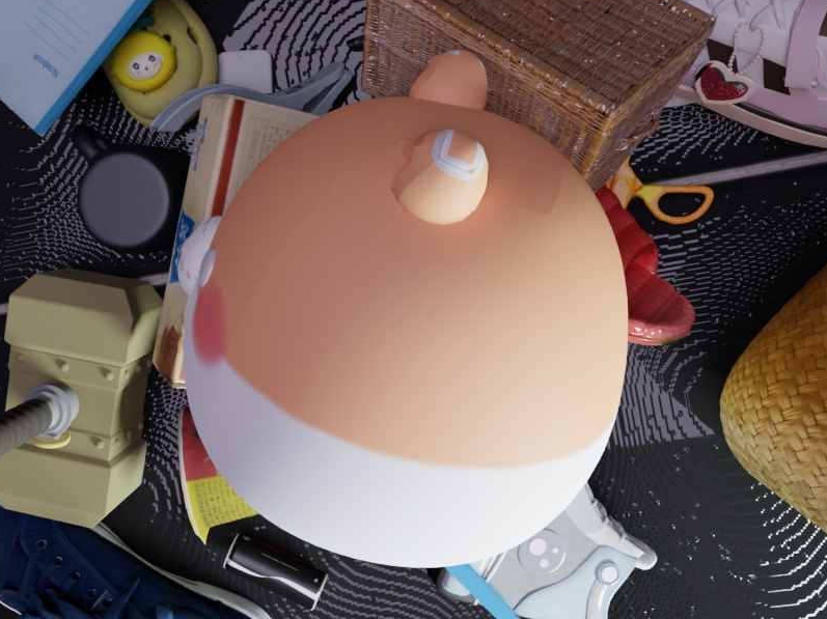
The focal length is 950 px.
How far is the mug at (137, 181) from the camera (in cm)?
74.7
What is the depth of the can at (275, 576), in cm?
77.6
